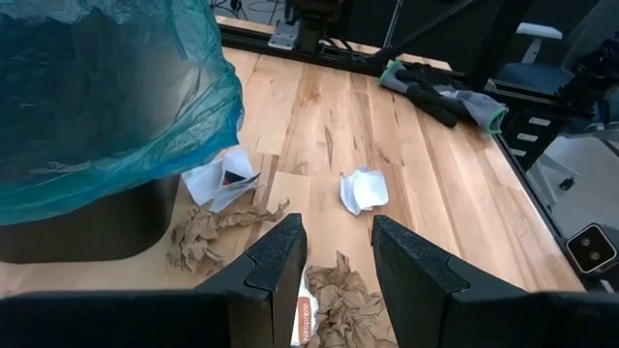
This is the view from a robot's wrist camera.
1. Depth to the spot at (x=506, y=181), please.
approximately 471 millimetres
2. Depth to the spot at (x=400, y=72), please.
approximately 635 millimetres
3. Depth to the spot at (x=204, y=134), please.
approximately 197 millimetres
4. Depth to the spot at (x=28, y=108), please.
approximately 129 millimetres
